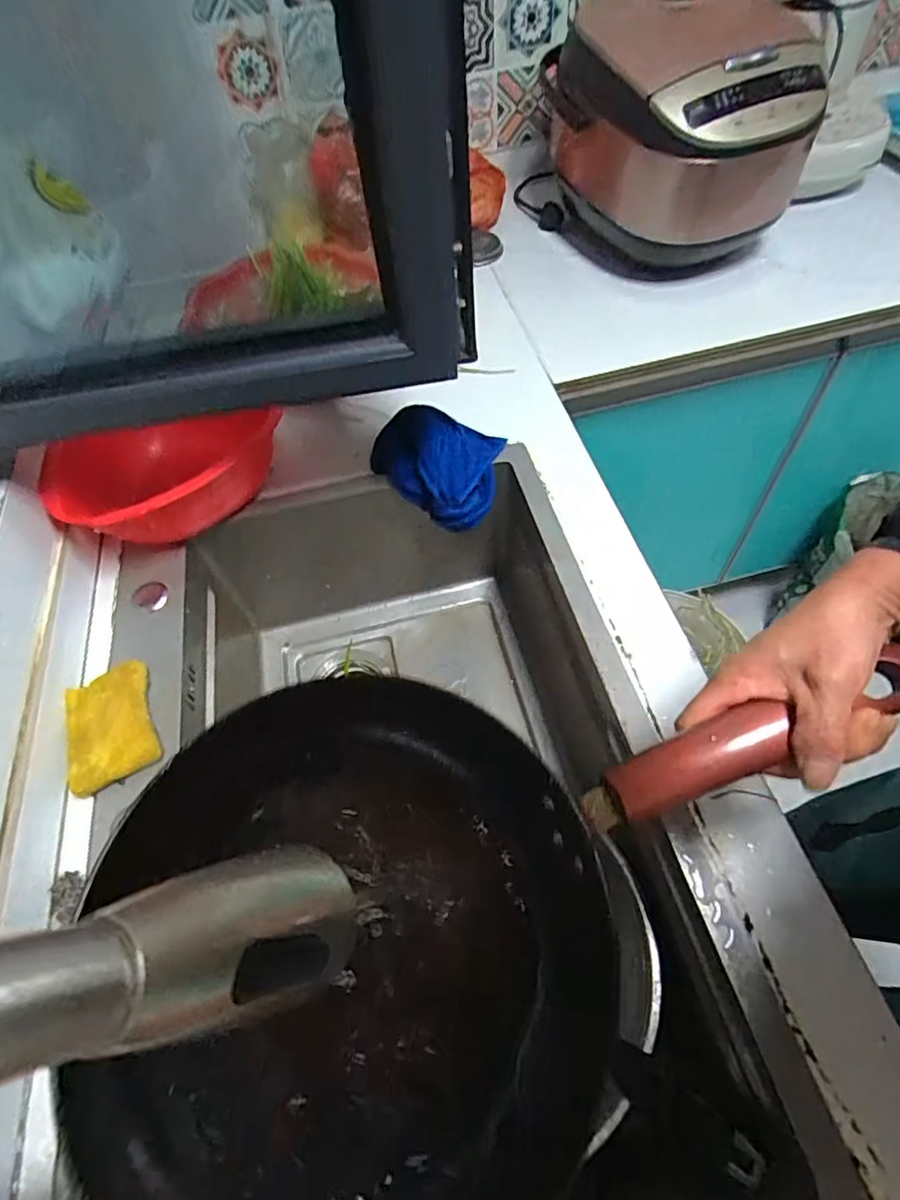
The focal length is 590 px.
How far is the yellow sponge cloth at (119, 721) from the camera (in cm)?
50.2
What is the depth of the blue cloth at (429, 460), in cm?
64.5
